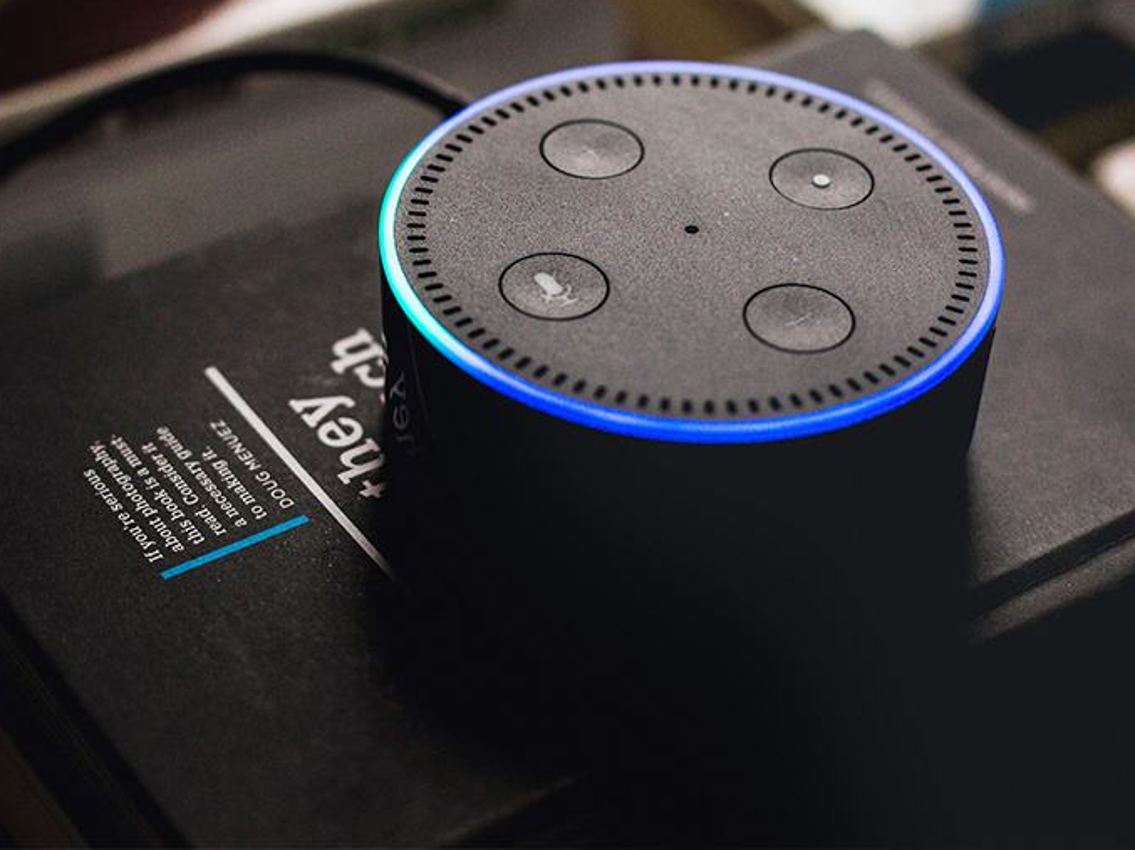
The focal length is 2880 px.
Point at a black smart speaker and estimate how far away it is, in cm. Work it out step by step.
Pixel: (701, 373)
Edge pixels: (500, 96), (924, 731)
Apparent span = sqrt((924 - 500)**2 + (731 - 96)**2) = 764 px
Physical span ~ 10.1 cm
Depth = focal length * physical span / apparent span = 2880 * 10.1 / 764 = 38.1 cm
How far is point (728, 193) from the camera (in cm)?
39.9
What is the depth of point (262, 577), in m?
0.395
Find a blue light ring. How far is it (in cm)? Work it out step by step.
Pixel: (653, 421)
Edge pixels: (381, 259), (995, 312)
Apparent span = sqrt((995 - 381)**2 + (312 - 259)**2) = 616 px
Physical span ~ 7.8 cm
Depth = focal length * physical span / apparent span = 2880 * 7.8 / 616 = 36.5 cm
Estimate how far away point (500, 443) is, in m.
0.375
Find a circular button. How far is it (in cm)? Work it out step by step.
Pixel: (798, 319)
Edge pixels: (745, 310), (855, 324)
Apparent span = sqrt((855 - 745)**2 + (324 - 310)**2) = 111 px
Physical span ~ 1.5 cm
Depth = focal length * physical span / apparent span = 2880 * 1.5 / 111 = 38.9 cm
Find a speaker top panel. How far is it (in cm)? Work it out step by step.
Pixel: (689, 253)
Edge pixels: (381, 227), (1000, 280)
Apparent span = sqrt((1000 - 381)**2 + (280 - 227)**2) = 621 px
Physical span ~ 8.4 cm
Depth = focal length * physical span / apparent span = 2880 * 8.4 / 621 = 39.0 cm
